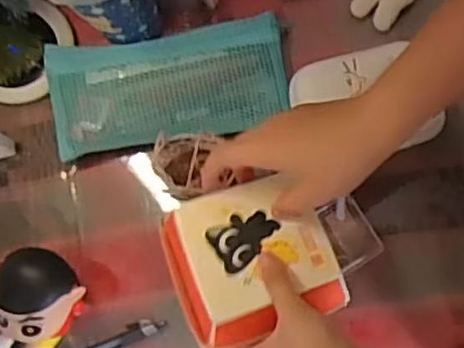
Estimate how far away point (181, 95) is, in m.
0.577
